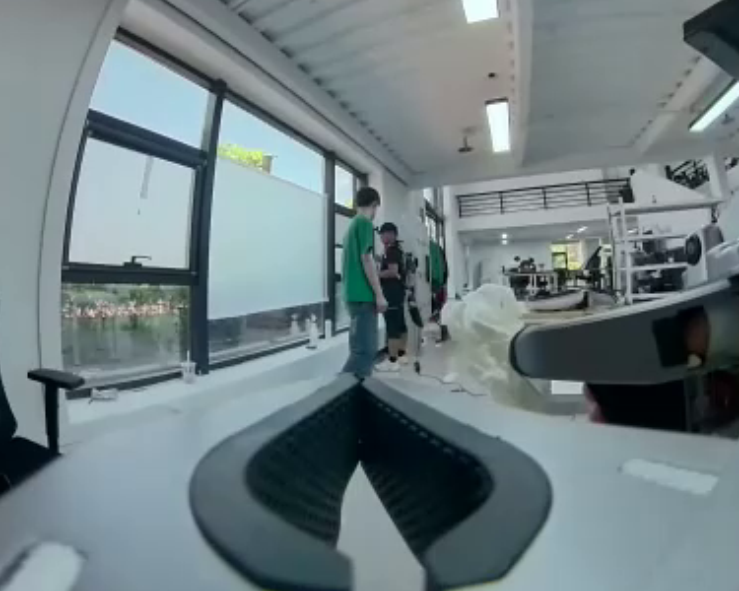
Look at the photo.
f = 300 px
### Given the spot at (418, 154) and the spot at (207, 245), return the one closer to the camera.
the spot at (207, 245)

### What depth does the camera see the spot at (278, 322) at?
2.67 m

### Order the spot at (219, 237) and the spot at (314, 249) by distance to the camera: which is closest?
the spot at (219, 237)

### What is the distance between the camera and the spot at (219, 197)?
1.96 m

